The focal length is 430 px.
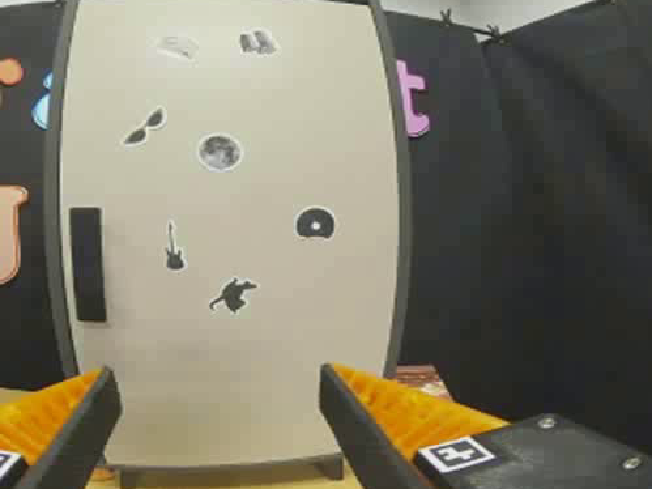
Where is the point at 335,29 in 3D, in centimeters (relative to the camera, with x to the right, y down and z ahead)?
(2.7, -28.9, 44.4)

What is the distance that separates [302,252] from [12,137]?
849 mm

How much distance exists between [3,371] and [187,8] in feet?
3.395

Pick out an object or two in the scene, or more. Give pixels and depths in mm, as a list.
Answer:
- cabinet (228, 230): 413 mm
- dark vertical handle (86, 264): 353 mm

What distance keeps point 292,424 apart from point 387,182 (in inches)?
13.63

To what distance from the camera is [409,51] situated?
1.109m

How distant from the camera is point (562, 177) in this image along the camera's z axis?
1088mm

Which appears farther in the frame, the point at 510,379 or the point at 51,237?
the point at 510,379

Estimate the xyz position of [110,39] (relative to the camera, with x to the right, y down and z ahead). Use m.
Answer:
(-0.227, -0.261, 0.365)

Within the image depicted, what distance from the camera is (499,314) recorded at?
1.239m

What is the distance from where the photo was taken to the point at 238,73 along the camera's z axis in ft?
1.339

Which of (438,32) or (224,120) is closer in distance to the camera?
(224,120)

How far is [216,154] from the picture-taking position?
1.322ft

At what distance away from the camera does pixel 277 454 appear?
0.484 meters

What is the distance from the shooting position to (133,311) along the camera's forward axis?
0.393 m

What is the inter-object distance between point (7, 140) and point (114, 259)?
734 millimetres

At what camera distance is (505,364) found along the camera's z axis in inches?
49.76
